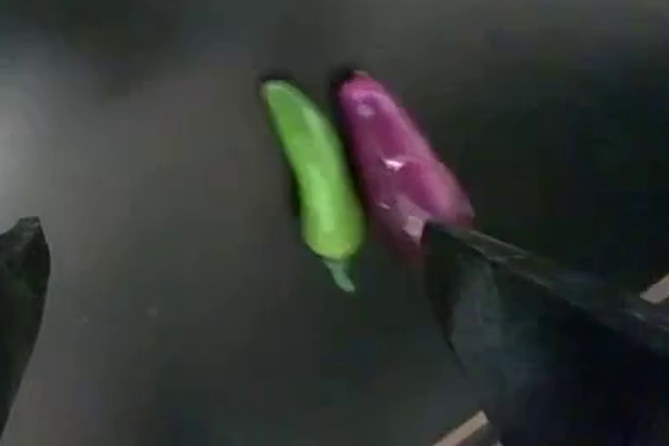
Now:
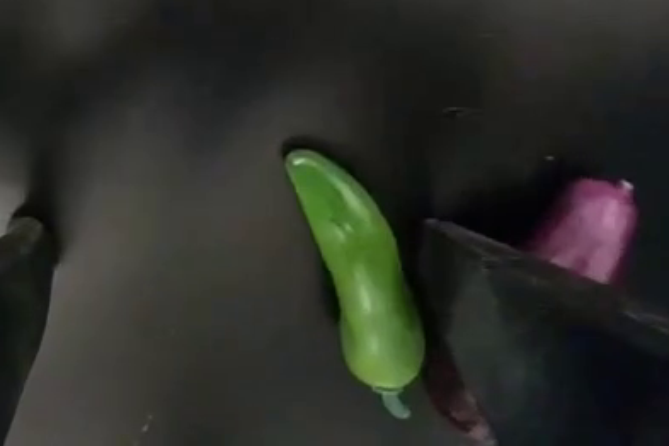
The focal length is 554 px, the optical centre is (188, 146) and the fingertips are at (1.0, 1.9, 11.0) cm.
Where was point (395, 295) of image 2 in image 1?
[341, 186]
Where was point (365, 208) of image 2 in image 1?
[319, 121]
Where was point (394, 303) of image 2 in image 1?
[339, 191]
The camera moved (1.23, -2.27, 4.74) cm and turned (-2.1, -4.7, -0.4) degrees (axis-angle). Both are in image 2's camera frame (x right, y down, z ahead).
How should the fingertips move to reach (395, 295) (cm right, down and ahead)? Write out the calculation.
Same point in image 1: (341, 186)
Lens distortion: small
With the camera's turn undone = (341, 186) rotated by (2.1, 4.7, 0.4) degrees = (391, 168)
Disparity in y = 168 − 295 = -127 px
Pixels from centre = 168 − 146 = 22 px
Depth = (focal length × move down − pixels from centre × move ahead) ÷ disparity = (554 × (-2.27) − 22 × 4.74) ÷ (-127) = (-1257.58 − 104.28) ÷ (-127) = -1361.86 ÷ (-127) = 10.7 cm
Right of the camera = (x − centre x) × depth ÷ focal length = (395 − 188) × 10.7 ÷ 554 = 4.0 cm
Down from the camera = (y − centre y) × depth ÷ focal length = (295 − 146) × 10.7 ÷ 554 = 2.9 cm
Offset = (right, down, depth) − fingertips = (4.0, 2.9, 10.7) − (1.0, 1.9, 11.0) = (3.0, 1.0, -0.3) cm
Would the fingertips close on that exact spot? maybe
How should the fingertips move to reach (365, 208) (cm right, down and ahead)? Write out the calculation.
Same point in image 1: (319, 121)
Lens distortion: small
With the camera's turn undone = (319, 121) rotated by (2.1, 4.7, 0.4) degrees = (369, 101)
Disparity in y = 101 − 208 = -107 px
Pixels from centre = 101 − 146 = -45 px
Depth = (focal length × move down − pixels from centre × move ahead) ÷ disparity = (554 × (-2.27) − (-45) × 4.74) ÷ (-107) = (-1257.58 − (-213.3)) ÷ (-107) = -1044.28 ÷ (-107) = 9.8 cm
Right of the camera = (x − centre x) × depth ÷ focal length = (365 − 188) × 9.8 ÷ 554 = 3.1 cm
Down from the camera = (y − centre y) × depth ÷ focal length = (208 − 146) × 9.8 ÷ 554 = 1.1 cm
Offset = (right, down, depth) − fingertips = (3.1, 1.1, 9.8) − (1.0, 1.9, 11.0) = (2.1, -0.8, -1.2) cm
Would the fingertips close on that exact spot? maybe
